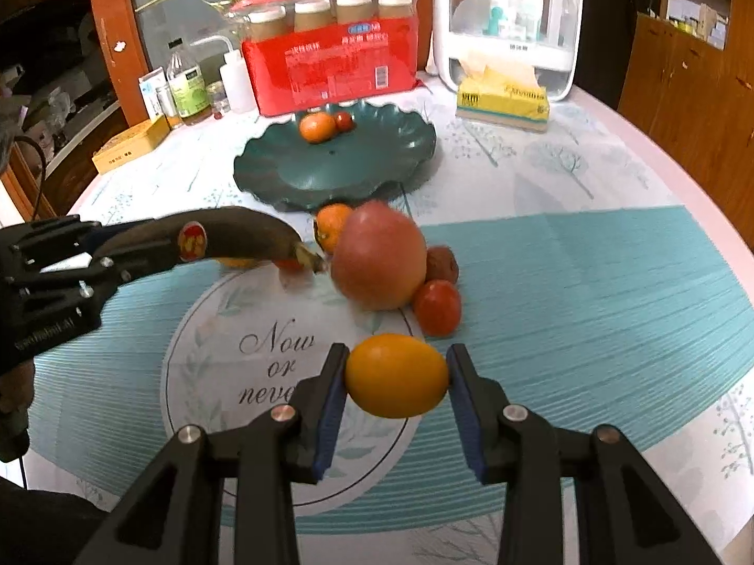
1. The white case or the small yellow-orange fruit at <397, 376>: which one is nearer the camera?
The small yellow-orange fruit sits closer.
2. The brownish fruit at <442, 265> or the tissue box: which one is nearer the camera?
The brownish fruit sits closer.
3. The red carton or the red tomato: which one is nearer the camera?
The red tomato sits closer.
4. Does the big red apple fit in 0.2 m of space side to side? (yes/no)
yes
